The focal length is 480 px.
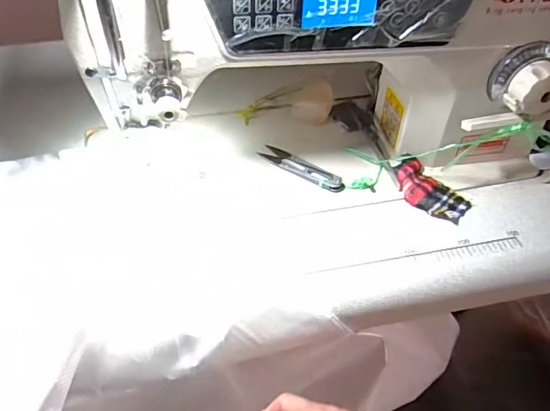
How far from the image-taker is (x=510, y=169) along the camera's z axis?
1.606 feet

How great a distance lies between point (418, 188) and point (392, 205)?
3.1 centimetres

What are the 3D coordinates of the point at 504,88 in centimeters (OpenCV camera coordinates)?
(19.9, -10.2, 41.9)

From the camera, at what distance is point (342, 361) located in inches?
20.38

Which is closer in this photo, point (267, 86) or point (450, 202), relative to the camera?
point (450, 202)

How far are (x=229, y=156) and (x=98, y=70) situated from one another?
17.4 centimetres

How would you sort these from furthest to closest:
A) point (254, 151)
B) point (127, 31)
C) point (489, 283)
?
1. point (254, 151)
2. point (489, 283)
3. point (127, 31)

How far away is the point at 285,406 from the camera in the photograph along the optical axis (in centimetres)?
36.6

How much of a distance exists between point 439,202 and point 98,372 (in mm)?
325

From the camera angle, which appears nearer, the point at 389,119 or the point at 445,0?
the point at 445,0

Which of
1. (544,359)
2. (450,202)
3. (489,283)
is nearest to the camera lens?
(489,283)

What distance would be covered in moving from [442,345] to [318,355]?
6.66 inches

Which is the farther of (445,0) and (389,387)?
(389,387)

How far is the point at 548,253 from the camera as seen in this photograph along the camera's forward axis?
1.355ft

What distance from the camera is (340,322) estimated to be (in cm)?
39.1

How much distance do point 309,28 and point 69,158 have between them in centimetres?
25.1

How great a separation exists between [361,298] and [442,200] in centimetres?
13.2

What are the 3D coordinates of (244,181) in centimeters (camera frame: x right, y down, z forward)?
(-3.0, -2.4, 48.1)

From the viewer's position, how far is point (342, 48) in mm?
375

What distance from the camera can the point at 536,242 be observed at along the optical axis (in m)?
0.421

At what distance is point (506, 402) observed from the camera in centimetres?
92.6

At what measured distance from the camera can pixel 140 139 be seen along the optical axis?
500 millimetres

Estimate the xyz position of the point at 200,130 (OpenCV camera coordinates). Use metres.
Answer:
(-0.081, -0.082, 0.524)
